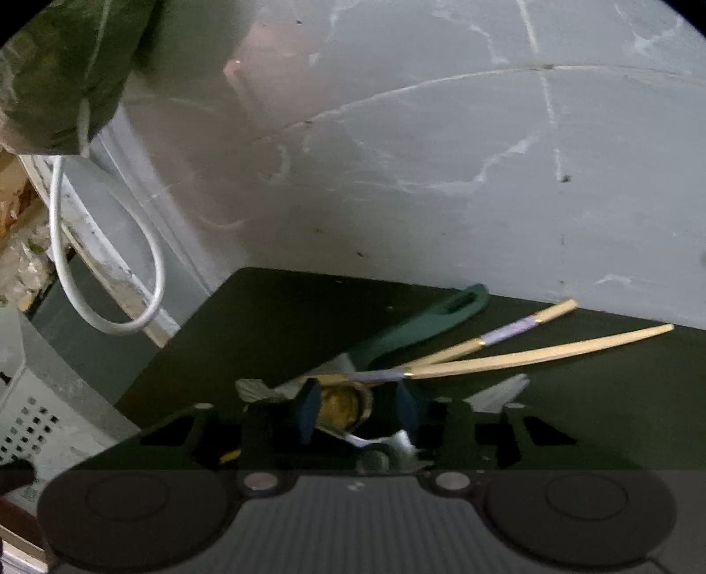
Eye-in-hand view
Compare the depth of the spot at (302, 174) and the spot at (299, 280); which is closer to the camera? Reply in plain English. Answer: The spot at (302, 174) is nearer the lens.
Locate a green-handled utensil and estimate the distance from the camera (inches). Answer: (424, 324), 8.1 inches
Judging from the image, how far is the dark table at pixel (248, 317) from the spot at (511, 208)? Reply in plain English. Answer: Estimated: 9.8 inches.
